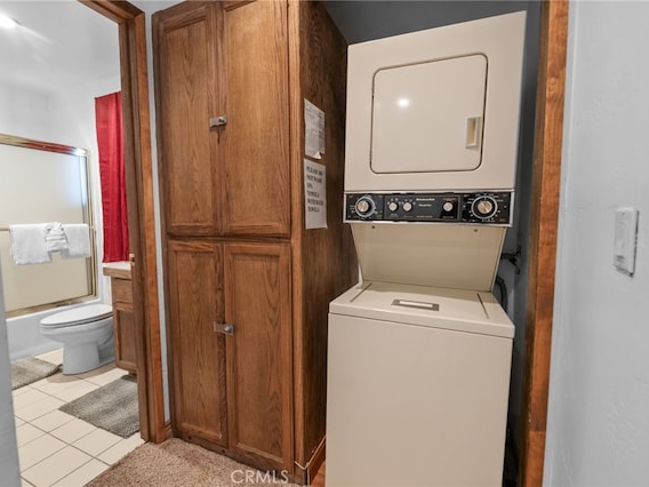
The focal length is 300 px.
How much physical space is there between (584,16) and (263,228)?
4.17 ft

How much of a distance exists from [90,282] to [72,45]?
7.73 ft

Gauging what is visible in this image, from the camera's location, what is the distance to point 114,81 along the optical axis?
288cm

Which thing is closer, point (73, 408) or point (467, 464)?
point (467, 464)

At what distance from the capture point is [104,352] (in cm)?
274

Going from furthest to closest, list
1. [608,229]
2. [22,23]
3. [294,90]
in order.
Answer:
1. [22,23]
2. [294,90]
3. [608,229]

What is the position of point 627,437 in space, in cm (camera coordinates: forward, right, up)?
(59, 58, -37)

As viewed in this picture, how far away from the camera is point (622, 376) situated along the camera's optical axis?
0.62 meters

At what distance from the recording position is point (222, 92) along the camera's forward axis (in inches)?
57.8

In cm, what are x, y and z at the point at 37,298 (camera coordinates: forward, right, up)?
(301, -290, -56)

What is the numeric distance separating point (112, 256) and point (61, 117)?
161 centimetres

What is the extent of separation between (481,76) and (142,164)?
1.64 metres

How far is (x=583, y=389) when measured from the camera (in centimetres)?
78

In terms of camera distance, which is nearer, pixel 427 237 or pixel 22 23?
pixel 427 237

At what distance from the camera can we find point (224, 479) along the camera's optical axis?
1.48 metres

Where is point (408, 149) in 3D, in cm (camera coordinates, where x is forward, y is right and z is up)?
(129, 35, 40)

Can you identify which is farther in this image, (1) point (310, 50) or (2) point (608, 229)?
(1) point (310, 50)

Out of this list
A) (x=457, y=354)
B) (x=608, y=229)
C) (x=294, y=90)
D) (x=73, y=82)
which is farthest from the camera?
(x=73, y=82)

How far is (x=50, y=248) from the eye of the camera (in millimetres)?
2947

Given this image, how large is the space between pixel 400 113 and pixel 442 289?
844 mm

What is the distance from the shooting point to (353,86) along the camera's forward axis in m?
1.36

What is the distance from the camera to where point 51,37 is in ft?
7.20

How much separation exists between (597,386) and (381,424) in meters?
0.79
